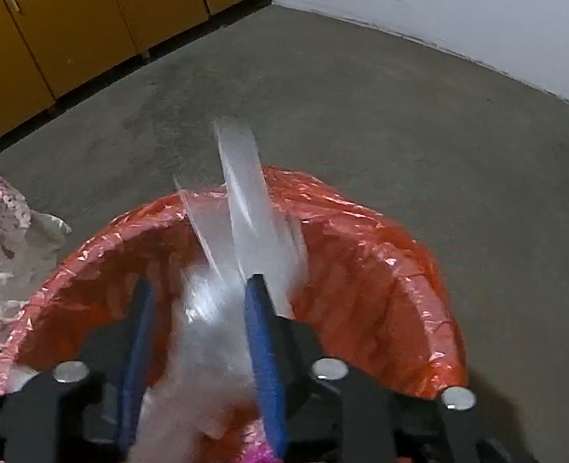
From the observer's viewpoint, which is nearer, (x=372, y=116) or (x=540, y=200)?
(x=540, y=200)

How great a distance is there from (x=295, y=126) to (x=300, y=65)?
38.1 cm

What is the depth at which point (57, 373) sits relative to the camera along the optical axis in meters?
0.071

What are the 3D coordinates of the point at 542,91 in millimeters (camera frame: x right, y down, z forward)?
(846, -402, 1130)

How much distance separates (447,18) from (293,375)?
150.1 centimetres

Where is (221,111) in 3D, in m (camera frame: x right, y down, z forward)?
(-0.202, -0.393, 1.361)

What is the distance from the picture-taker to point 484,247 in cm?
83.3

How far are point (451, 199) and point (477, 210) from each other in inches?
2.72

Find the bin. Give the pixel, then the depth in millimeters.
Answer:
(375, 237), 264 millimeters

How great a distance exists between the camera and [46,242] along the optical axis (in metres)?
0.509

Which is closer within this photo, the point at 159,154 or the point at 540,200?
the point at 540,200

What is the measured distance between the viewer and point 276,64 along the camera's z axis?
1513 millimetres

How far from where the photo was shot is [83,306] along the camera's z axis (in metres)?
0.289

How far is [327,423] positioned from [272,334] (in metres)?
0.029

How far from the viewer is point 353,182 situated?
3.393ft

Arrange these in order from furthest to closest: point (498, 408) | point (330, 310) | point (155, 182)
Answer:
point (155, 182) → point (498, 408) → point (330, 310)

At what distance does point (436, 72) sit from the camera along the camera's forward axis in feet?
4.229

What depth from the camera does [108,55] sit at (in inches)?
62.52
